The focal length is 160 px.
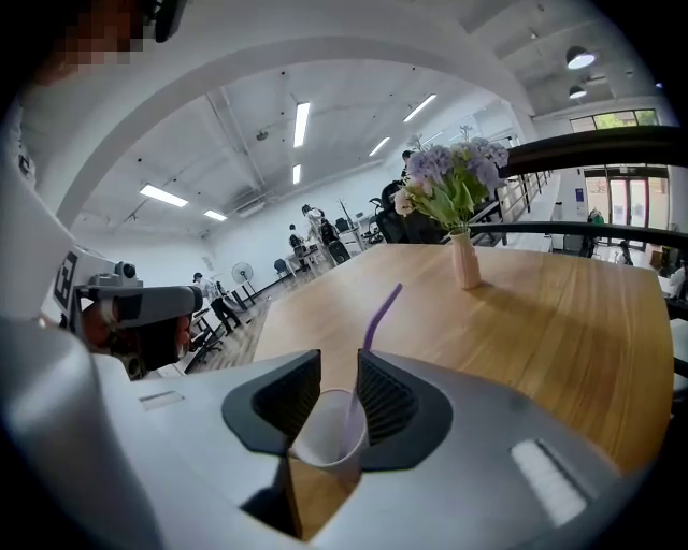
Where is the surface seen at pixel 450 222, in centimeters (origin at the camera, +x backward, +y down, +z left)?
(-28.9, -10.1, -21.8)

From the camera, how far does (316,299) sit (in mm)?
697

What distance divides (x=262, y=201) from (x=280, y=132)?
8.417 ft

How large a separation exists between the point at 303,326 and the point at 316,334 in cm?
9.8

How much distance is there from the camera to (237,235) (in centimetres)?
497.7

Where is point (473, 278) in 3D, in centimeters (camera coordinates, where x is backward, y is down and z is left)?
(-30.0, 1.4, -28.2)

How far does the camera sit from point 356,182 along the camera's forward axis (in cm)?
556.9

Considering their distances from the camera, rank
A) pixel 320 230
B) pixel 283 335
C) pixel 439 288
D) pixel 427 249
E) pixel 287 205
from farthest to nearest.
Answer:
pixel 287 205, pixel 320 230, pixel 427 249, pixel 283 335, pixel 439 288

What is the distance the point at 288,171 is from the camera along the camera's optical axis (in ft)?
15.730

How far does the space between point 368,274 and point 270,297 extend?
14.837ft

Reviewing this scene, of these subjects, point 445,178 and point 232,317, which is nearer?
point 445,178

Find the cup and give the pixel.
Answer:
[321,436]

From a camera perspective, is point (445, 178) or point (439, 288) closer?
point (445, 178)

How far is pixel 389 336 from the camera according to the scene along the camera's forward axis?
313 mm

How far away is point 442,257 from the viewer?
0.506 meters

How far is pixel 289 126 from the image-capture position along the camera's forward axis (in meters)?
2.884

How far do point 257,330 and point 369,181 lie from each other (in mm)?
6021

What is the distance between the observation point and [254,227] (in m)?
5.091
